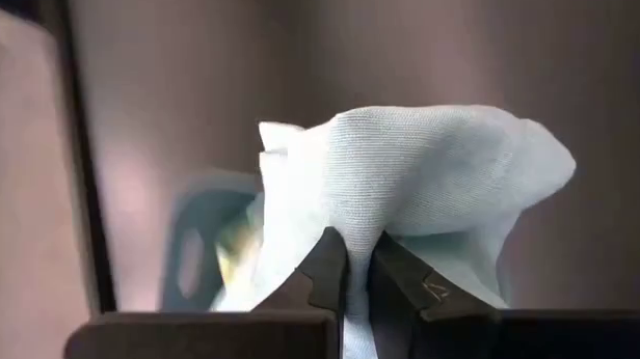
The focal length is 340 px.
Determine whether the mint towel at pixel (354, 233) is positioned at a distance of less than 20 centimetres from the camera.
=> yep
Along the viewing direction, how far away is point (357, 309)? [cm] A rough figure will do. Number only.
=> 10
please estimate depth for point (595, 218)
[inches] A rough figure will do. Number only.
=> 12
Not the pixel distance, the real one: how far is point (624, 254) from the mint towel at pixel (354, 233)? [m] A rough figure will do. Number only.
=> 0.33
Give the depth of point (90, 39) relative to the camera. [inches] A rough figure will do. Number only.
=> 20
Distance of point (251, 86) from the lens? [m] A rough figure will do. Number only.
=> 0.42
